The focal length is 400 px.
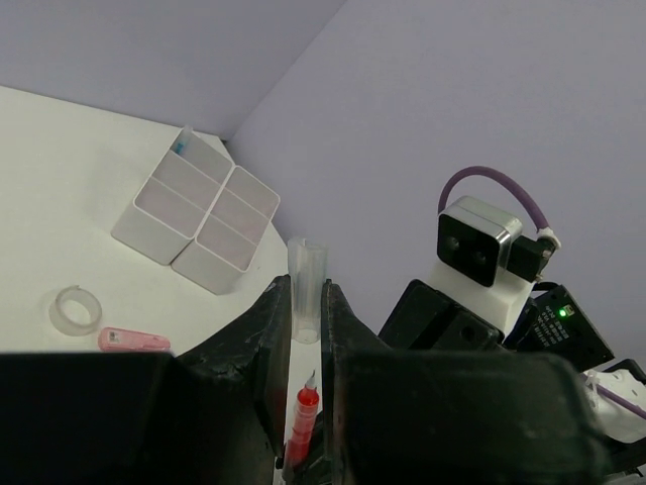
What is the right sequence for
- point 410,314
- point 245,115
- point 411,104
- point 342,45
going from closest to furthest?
point 410,314, point 411,104, point 342,45, point 245,115

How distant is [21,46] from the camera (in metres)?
0.547

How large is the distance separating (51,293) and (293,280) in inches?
16.74

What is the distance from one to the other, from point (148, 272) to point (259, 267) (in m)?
0.233

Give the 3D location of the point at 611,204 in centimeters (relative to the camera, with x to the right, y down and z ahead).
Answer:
(44.7, -6.4, 60.9)

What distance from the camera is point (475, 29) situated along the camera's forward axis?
69.1 cm

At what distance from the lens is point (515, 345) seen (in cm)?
27.0

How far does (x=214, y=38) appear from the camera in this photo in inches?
27.90

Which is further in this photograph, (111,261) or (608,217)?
(608,217)

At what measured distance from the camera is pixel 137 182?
65.7 centimetres

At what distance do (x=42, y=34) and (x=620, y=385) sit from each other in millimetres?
838

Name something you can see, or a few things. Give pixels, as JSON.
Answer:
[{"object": "tape ring", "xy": [76, 310]}, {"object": "clear pen cap", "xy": [305, 288]}]

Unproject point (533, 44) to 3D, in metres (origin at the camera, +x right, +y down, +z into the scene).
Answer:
(0.348, -0.332, 0.648)

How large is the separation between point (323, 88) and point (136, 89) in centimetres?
37.0

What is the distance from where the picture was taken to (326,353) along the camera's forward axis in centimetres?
8.2

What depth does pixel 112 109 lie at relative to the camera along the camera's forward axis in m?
0.719

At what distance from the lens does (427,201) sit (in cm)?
75.6

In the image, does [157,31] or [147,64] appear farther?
[147,64]
